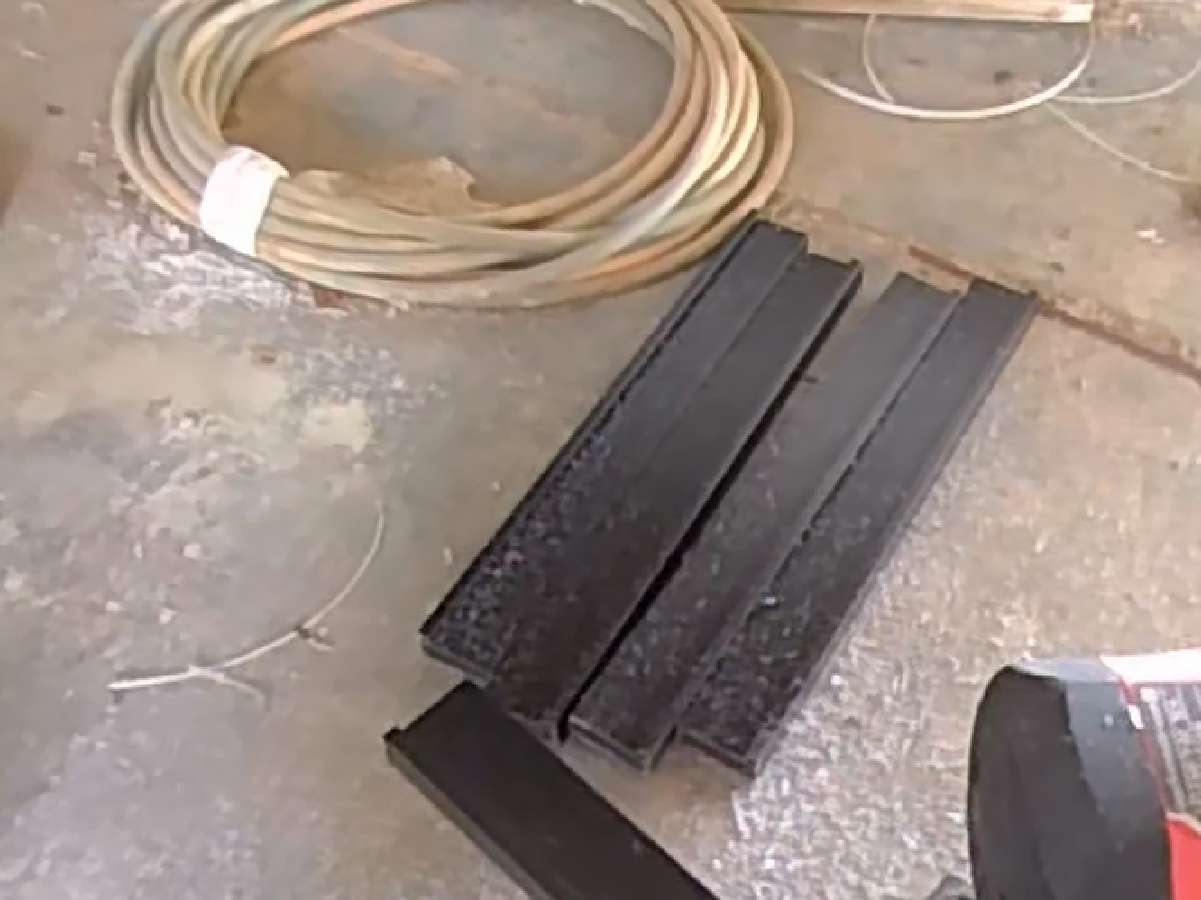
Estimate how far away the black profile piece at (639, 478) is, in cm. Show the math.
Endpoints: (798, 232), (491, 698)
Actual size ≈ 32.8 cm
Size in the image = √((798 - 491)² + (698 - 232)²) = 558 px
Focal length ≈ 1410 px
Distance from the camera = focal length × actual size / size in the image = 1410 × 32.8 / 558 = 82.9 cm
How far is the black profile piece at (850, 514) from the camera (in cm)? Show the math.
Endpoints: (1009, 289), (710, 757)
Actual size ≈ 32.0 cm
Size in the image = √((1009 - 710)² + (757 - 289)²) = 555 px
Distance from the camera = focal length × actual size / size in the image = 1410 × 32.0 / 555 = 81.3 cm
